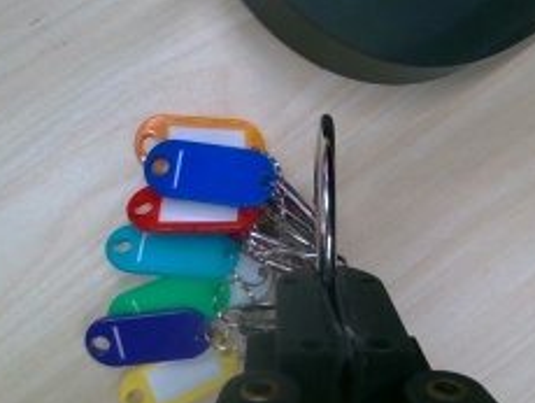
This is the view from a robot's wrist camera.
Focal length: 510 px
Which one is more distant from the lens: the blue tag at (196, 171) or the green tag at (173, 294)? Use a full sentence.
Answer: Of the blue tag at (196, 171) and the green tag at (173, 294), the one with the larger depth is the green tag.
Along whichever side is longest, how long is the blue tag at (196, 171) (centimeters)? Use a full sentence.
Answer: Tip to tip, the blue tag at (196, 171) measures about 4.3cm.
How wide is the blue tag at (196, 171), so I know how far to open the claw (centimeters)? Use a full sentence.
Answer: From the image, the width of the blue tag at (196, 171) is estimated at 1.8cm.
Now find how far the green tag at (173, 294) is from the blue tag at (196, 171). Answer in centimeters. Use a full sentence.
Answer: The blue tag at (196, 171) and the green tag at (173, 294) sit about 4.9cm from each other.
